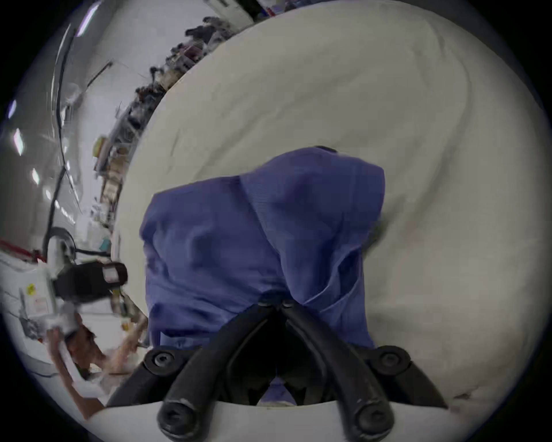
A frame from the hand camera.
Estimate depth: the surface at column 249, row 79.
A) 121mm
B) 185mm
B
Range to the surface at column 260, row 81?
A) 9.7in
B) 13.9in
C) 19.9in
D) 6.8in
D
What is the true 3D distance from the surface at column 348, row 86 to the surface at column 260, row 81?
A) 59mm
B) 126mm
B
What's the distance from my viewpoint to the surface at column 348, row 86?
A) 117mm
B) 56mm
A
